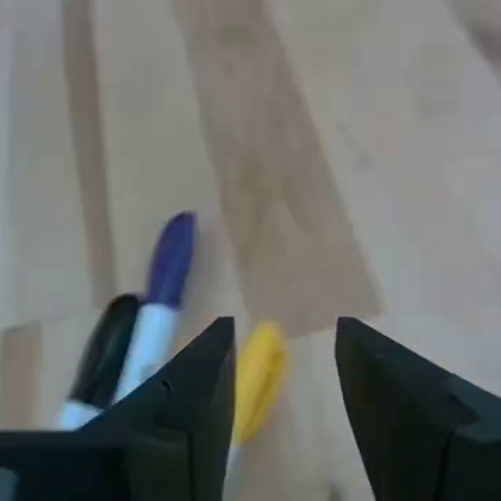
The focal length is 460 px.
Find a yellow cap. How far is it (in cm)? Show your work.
Pixel: (258, 379)
Edge pixels: (257, 428), (264, 322)
Apparent size = sqrt((264 - 257)^2 + (428 - 322)^2) = 106 px
Physical size: about 3.3 cm
Distance from the camera = focal length * physical size / apparent size = 460 * 3.3 / 106 = 14.3 cm
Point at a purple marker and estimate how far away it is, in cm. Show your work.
Pixel: (171, 265)
Edge pixels: (144, 304), (178, 313)
Apparent size = sqrt((178 - 144)^2 + (313 - 304)^2) = 35 px
Physical size: about 1.2 cm
Distance from the camera = focal length * physical size / apparent size = 460 * 1.2 / 35 = 15.8 cm
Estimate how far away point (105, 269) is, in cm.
17.0
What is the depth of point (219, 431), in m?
0.08
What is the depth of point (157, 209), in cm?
18.1
